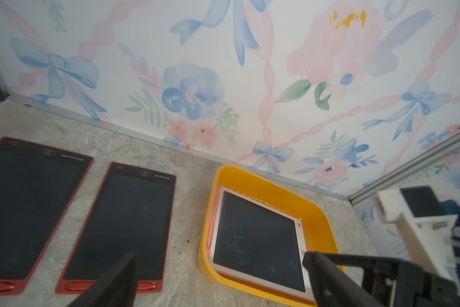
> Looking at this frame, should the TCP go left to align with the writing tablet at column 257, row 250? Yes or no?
No
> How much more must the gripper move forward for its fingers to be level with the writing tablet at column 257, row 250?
~21.4 centimeters
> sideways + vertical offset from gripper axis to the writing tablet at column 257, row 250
7.6 centimeters to the right and 27.6 centimeters down
